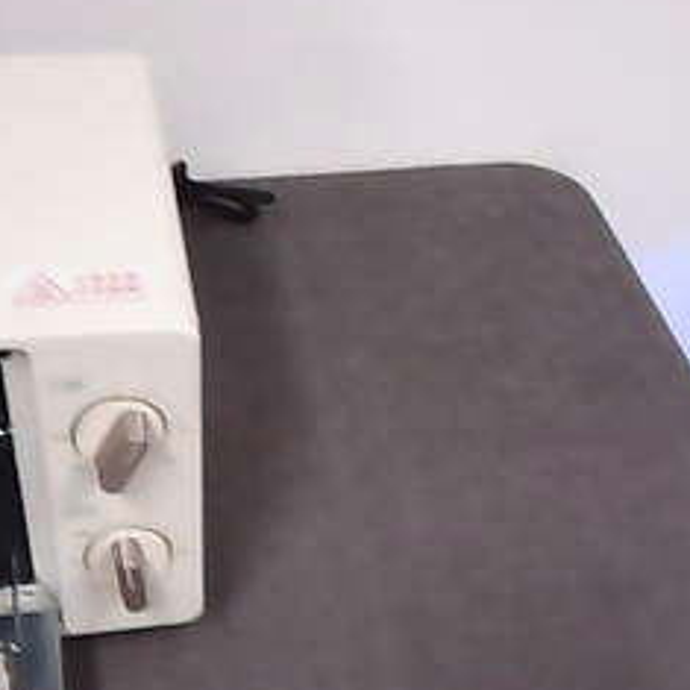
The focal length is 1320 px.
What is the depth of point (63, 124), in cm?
57.4
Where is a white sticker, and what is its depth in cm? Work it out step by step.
Position in the image: (36, 289)
Edge pixels: (7, 289), (148, 289)
Size in the image = 148 - 7 = 141 px
Real size ≈ 5.2 cm
Depth = focal length · real size / size in the image = 1320 · 5.2 / 141 = 48.7 cm
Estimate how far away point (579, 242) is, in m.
0.901
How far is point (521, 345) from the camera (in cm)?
81.9
